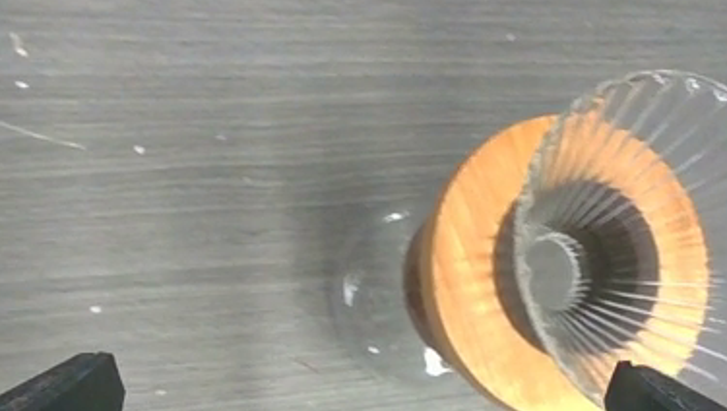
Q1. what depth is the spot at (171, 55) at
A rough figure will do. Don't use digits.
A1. Thirty-nine centimetres.

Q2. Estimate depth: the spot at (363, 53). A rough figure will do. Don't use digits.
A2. Forty-two centimetres.

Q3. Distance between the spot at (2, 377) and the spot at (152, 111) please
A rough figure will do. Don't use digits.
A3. Thirteen centimetres.

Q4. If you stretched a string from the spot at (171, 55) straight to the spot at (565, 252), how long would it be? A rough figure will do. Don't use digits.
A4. Twenty-one centimetres.

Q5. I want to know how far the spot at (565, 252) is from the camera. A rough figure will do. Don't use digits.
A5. Twenty-eight centimetres.

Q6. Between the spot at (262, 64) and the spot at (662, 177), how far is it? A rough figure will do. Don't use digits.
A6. Twenty-one centimetres.

